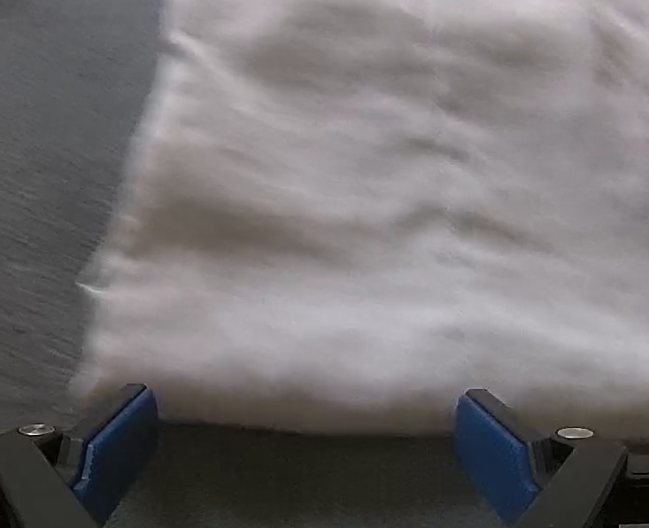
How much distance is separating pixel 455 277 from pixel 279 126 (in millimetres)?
70

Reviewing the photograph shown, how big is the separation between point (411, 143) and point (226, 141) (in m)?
0.06

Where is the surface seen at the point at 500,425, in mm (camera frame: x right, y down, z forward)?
(31, 29, 113)

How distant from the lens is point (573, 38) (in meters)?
0.23

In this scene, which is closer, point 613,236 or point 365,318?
point 365,318

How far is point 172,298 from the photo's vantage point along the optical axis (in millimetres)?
168

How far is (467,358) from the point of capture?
0.563 feet

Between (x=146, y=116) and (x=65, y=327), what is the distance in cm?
7.8

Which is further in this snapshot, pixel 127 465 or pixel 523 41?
pixel 523 41

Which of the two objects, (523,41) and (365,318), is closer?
(365,318)

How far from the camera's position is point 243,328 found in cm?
16.7

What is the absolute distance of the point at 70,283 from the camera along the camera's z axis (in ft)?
0.60

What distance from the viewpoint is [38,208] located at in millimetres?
193

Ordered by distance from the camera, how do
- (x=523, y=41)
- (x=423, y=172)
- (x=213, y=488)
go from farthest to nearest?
(x=523, y=41)
(x=423, y=172)
(x=213, y=488)

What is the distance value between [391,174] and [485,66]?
0.06 metres

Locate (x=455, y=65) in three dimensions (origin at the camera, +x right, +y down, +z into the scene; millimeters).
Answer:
(46, -69, 220)

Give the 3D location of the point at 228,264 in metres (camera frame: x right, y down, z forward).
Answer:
(-0.025, 0.000, 0.175)

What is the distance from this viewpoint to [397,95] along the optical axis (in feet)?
0.69

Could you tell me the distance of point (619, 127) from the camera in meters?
0.22

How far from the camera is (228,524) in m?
0.16

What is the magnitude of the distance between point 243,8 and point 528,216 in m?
0.12

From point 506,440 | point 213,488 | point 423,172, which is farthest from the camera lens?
point 423,172

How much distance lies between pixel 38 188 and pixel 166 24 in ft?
0.28
